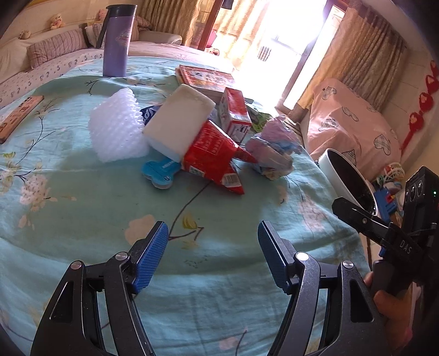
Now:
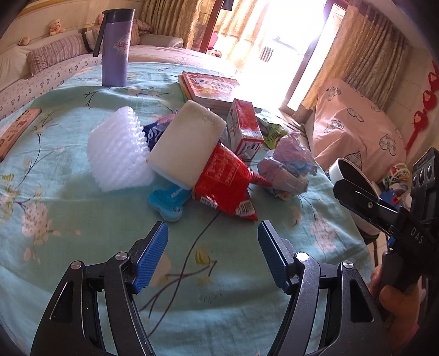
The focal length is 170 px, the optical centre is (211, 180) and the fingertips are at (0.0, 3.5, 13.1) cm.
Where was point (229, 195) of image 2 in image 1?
[215, 164]
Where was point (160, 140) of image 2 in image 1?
[155, 116]
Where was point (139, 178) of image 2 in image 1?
[135, 149]
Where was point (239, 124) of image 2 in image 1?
[229, 108]
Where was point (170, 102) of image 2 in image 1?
[167, 91]
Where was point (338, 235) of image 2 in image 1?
[327, 217]
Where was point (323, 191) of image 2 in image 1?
[311, 176]
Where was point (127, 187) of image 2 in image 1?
[124, 157]
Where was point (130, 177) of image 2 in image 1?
[127, 147]
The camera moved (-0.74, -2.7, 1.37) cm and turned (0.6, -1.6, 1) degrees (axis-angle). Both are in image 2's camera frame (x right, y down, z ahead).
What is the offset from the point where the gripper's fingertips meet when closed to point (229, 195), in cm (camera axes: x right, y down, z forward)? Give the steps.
In image 1: (215, 164)
Lens distortion: small
Without the rotation = (215, 164) rotated by (-0.6, 1.6, -1) degrees = (219, 166)
Parallax in y = 166 - 195 = -29 px
Pixels from centre = 166 - 180 = -14 px
Depth = (focal length × move down - pixels from centre × move ahead) / parallax = (170 × (-2.7) - (-14) × 1.37) / (-29) = (-459 - (-19.18)) / (-29) = -439.82 / (-29) = 15.2 cm
Right of the camera = (x - centre x) × depth / focal length = (229 - 211) × 15.2 / 170 = 1.6 cm
Down from the camera = (y - centre y) × depth / focal length = (195 - 180) × 15.2 / 170 = 1.3 cm
From the fingertips = (right, down, depth) - fingertips = (1.6, 1.3, 15.2) - (0.0, 3.5, 13.1) = (1.6, -2.2, 2.1) cm
Between the fingers? no
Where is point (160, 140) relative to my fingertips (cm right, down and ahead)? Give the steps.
In image 1: (155, 116)
Lens distortion: too large to triangulate
Estimated depth ≈ 14.4 cm
Right of the camera ≈ -4.5 cm
Down from the camera ≈ -3.5 cm
From the fingertips = (right, down, depth) - fingertips = (-4.5, -3.5, 14.4) - (0.0, 3.5, 13.1) = (-4.5, -7.0, 1.3) cm
Between the fingers? no
